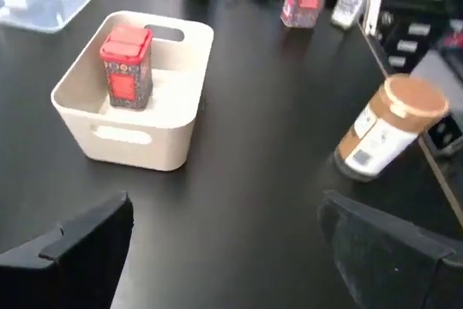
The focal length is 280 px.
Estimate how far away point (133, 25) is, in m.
0.37
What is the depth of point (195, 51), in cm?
39.3
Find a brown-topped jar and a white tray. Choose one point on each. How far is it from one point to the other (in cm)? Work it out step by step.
Brown-topped jar: pixel (407, 106), depth ≈ 25.6 cm
White tray: pixel (125, 136), depth ≈ 27.9 cm
Gap across the image ≈ 26.9 cm
Depth gap = 27.9 - 25.6 = 2.3 cm
Distance = √(gap across the image² + depth gap²) = √(26.9² + 2.3²) = 27.0 cm
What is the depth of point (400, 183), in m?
0.35
